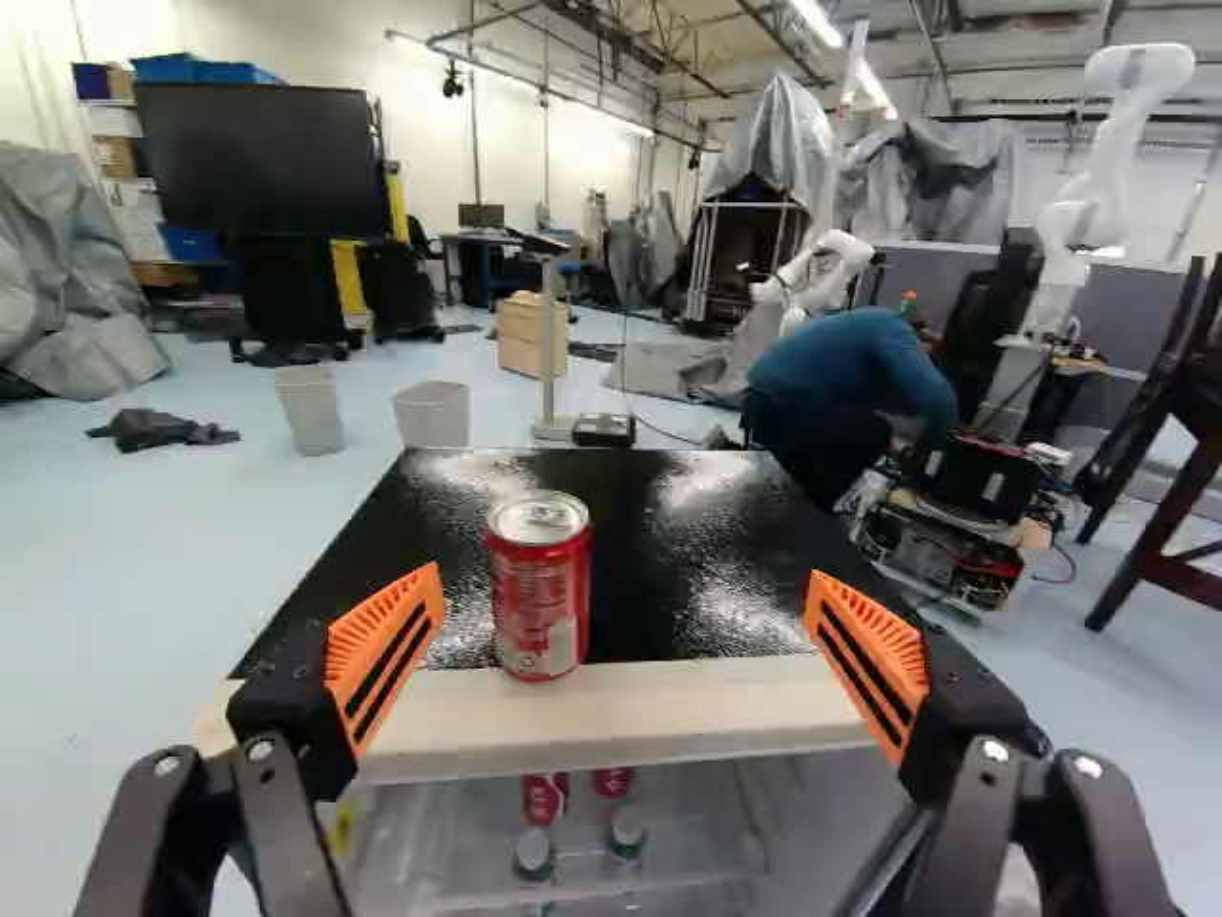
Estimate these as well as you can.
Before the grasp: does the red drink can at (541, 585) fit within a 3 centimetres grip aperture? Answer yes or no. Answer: No
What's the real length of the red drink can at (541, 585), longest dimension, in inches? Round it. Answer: Roughly 5 inches
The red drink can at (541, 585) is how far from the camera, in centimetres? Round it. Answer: Roughly 26 centimetres
